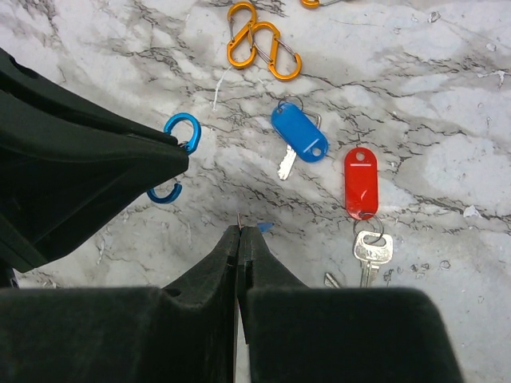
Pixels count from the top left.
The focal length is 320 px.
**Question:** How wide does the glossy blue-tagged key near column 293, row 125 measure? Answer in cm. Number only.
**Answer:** 2.2

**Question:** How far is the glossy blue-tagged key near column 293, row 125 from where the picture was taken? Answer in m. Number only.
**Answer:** 0.219

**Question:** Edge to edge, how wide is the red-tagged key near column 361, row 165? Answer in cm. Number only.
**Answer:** 2.1

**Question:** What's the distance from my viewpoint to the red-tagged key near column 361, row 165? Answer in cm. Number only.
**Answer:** 21.0

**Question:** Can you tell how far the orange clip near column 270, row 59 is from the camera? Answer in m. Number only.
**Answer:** 0.226

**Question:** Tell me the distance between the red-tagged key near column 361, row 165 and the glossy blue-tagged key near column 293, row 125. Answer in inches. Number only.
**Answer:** 2.1

